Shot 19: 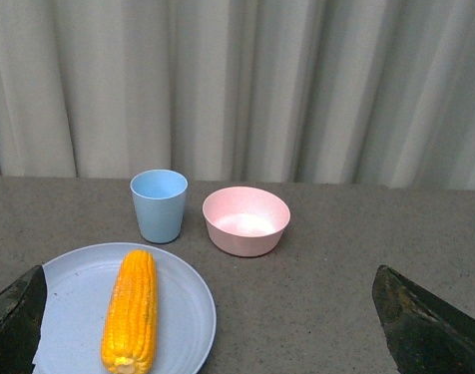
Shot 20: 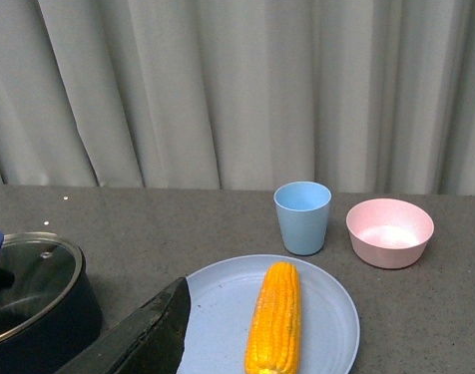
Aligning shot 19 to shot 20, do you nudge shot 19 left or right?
Right
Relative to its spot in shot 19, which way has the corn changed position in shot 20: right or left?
Right
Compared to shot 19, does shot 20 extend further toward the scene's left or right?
Left
